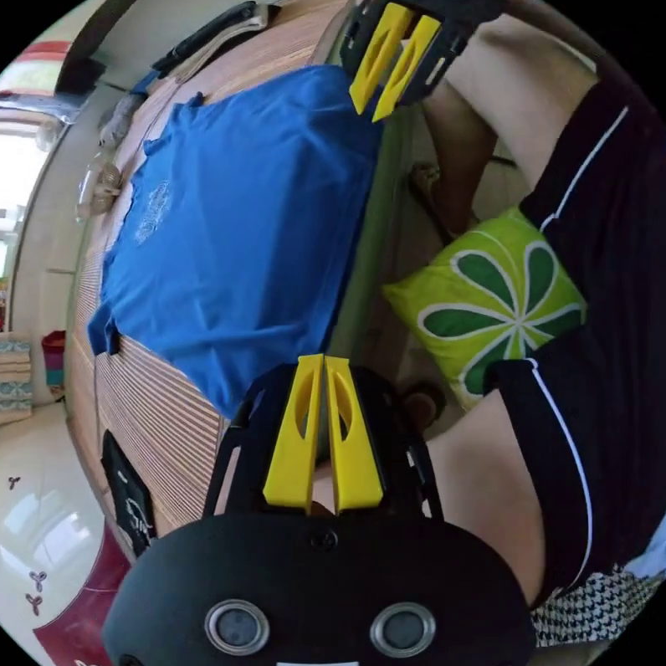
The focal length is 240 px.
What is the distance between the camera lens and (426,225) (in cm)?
86.4

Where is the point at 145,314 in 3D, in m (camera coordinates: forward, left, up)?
(0.399, 0.392, 0.050)

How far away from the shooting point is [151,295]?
392mm

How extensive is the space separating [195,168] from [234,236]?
10.07 inches

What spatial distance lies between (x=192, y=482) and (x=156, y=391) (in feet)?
0.65

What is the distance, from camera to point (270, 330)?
302mm

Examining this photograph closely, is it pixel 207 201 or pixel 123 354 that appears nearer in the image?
pixel 207 201

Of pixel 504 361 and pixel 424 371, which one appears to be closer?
pixel 504 361

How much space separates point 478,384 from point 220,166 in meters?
0.58

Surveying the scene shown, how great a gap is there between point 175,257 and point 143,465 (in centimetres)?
54.6

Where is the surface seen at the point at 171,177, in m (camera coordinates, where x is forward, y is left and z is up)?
(0.409, 0.365, 0.379)

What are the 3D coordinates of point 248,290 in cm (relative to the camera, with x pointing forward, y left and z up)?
(30.3, 11.2, 5.9)

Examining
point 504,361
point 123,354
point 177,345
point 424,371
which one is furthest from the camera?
point 424,371

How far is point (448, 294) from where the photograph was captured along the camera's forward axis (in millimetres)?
341

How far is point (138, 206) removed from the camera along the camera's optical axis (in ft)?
1.56

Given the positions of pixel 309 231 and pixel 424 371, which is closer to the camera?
pixel 309 231

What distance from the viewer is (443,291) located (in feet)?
1.13

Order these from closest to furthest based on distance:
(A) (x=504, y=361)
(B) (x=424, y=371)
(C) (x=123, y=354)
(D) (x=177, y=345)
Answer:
(A) (x=504, y=361), (D) (x=177, y=345), (C) (x=123, y=354), (B) (x=424, y=371)

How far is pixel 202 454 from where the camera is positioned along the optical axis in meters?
0.33

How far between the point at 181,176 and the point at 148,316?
1.051 feet

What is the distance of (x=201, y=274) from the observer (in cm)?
33.3

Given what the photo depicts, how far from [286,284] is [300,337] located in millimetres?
73

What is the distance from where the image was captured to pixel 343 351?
355mm
